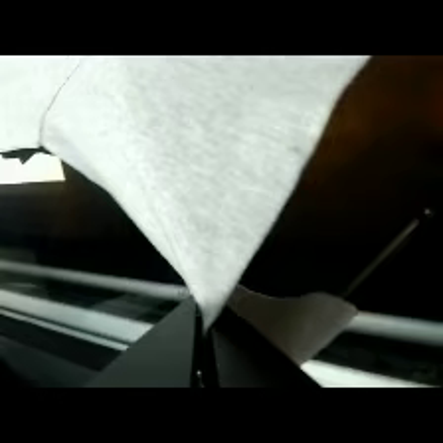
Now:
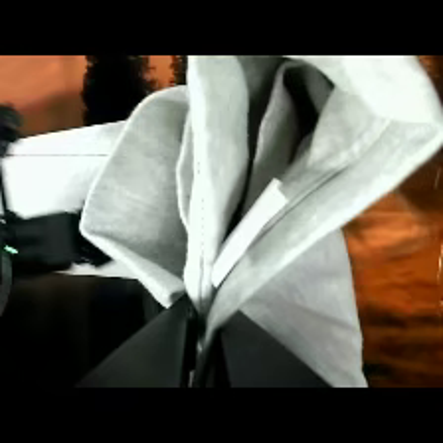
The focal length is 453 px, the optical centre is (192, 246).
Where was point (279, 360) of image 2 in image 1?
on the gripper
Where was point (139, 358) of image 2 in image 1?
on the gripper
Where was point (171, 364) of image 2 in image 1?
on the gripper
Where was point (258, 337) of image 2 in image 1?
on the gripper
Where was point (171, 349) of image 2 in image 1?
on the gripper
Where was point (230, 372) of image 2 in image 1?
on the gripper
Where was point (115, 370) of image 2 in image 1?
on the gripper
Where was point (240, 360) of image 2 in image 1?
on the gripper
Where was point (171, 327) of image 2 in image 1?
on the gripper
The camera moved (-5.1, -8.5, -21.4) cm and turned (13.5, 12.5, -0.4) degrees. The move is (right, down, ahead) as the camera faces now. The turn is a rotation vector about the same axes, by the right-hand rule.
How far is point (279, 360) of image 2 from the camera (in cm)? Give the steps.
Same point in image 1: it moves with the camera, so can't triangulate
Depth ≈ 11.1 cm
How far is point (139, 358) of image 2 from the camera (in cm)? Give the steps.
Same point in image 1: it moves with the camera, so can't triangulate
Depth ≈ 11.2 cm
